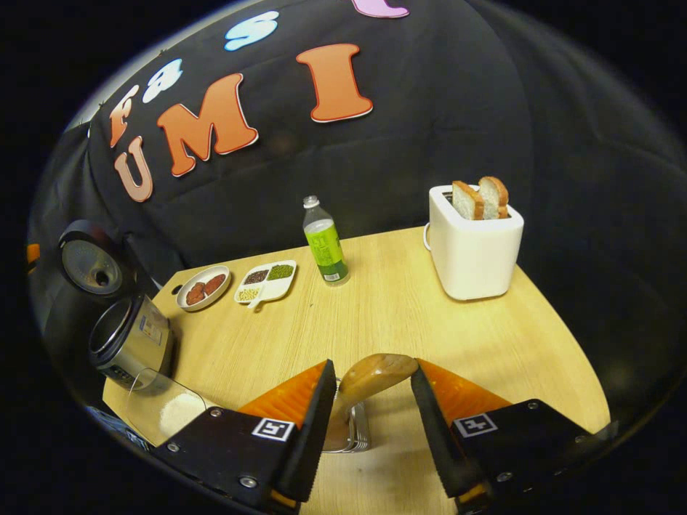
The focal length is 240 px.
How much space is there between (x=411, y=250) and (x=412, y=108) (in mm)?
412

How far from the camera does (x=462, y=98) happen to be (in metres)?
0.407

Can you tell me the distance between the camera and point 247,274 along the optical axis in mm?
596

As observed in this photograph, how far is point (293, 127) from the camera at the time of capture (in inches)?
20.16

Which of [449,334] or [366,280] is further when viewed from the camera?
[366,280]

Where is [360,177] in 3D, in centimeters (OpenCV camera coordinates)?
(4.1, -23.9, 58.2)

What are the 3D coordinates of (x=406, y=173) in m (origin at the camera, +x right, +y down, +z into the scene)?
(0.161, -0.252, 0.560)

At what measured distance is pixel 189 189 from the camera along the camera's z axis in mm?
622

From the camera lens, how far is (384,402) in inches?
8.95

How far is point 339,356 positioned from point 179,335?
434 millimetres

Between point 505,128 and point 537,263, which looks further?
point 537,263

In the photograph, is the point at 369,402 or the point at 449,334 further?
the point at 449,334

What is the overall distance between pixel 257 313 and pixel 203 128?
621 millimetres

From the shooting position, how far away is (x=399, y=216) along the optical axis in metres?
0.634

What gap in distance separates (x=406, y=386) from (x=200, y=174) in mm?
798

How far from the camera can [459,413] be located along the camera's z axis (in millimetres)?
71

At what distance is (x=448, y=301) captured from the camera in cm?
34.9
